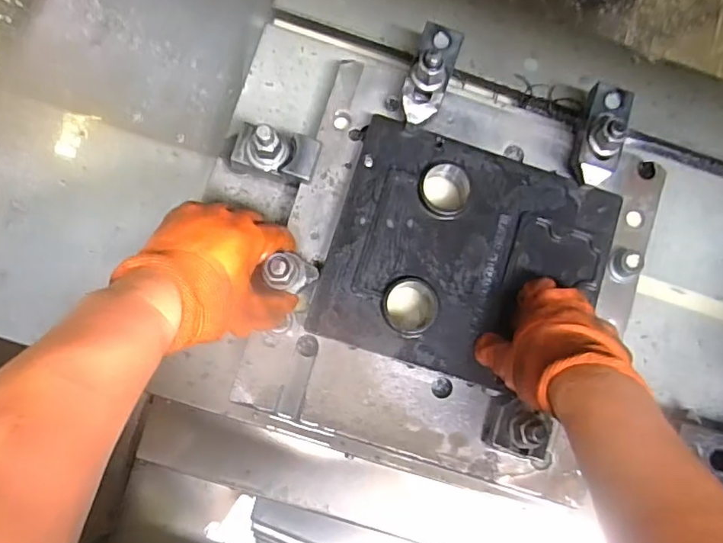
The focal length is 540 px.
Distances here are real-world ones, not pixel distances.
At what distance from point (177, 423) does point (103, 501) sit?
0.470m

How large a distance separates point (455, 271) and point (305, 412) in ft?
0.622

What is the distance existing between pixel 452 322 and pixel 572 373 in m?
0.152

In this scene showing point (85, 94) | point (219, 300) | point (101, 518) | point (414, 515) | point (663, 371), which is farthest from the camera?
point (101, 518)

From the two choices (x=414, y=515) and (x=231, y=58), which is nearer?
(x=231, y=58)

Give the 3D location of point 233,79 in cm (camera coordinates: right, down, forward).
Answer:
(-14.2, -21.0, 63.2)

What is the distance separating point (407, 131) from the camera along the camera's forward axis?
52.1 cm

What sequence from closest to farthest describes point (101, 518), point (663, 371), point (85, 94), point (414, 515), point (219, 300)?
point (219, 300) < point (663, 371) < point (85, 94) < point (414, 515) < point (101, 518)

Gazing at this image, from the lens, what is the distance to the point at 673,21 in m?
0.991

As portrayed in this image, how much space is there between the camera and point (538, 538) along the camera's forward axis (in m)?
0.753

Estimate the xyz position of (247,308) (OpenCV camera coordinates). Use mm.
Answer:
(-87, 30, 419)

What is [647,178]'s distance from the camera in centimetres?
55.8

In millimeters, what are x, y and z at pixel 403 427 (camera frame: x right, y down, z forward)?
(39, 145, 488)

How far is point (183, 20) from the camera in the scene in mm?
649

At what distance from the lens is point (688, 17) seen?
1012mm

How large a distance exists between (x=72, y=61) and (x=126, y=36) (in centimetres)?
6.4

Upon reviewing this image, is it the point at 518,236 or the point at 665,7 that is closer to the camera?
the point at 518,236

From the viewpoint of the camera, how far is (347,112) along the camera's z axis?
546mm

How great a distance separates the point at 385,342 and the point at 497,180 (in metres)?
0.187

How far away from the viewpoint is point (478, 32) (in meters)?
0.608

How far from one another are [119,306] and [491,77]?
44.4 centimetres

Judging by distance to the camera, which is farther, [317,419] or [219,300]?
[317,419]

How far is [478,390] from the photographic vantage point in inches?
19.41
